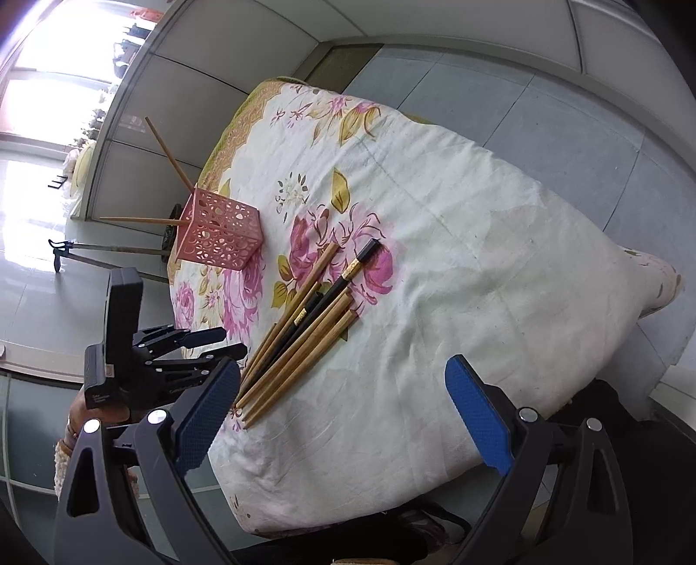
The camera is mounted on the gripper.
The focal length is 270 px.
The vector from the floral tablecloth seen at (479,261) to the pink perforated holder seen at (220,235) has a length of 27.8 centimeters.
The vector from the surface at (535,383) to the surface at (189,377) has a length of 24.9 centimeters.
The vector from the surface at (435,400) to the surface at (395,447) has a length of 5.0 centimeters.
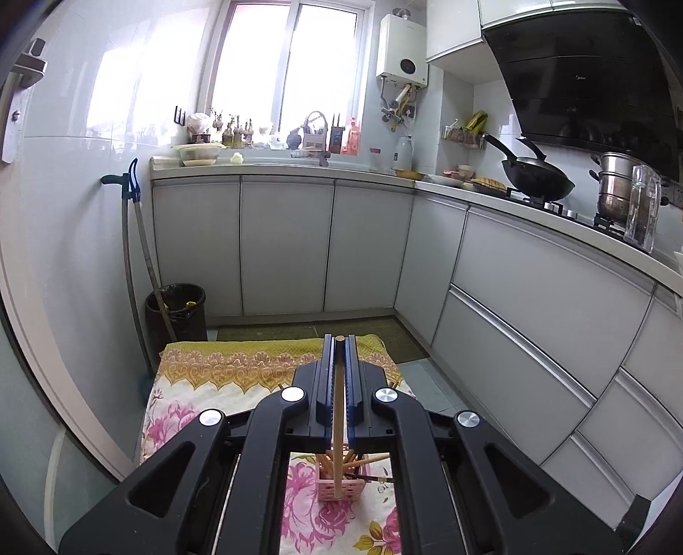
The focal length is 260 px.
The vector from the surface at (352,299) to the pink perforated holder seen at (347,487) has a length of 108.4 centimeters.
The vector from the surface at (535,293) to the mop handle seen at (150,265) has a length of 110.7 centimeters.
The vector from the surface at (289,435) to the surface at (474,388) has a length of 101.2 centimeters.
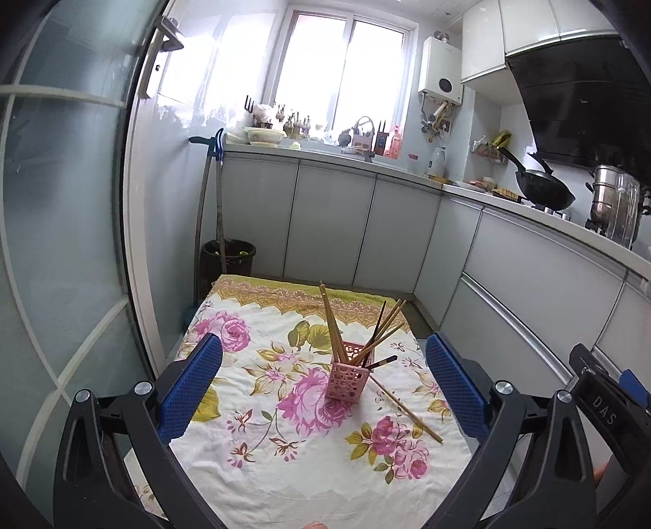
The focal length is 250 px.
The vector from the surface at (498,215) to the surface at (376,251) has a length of 70.7 centimeters.
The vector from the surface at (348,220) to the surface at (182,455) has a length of 123.0 centimeters.
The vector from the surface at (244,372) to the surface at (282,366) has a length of 8.5 centimeters.
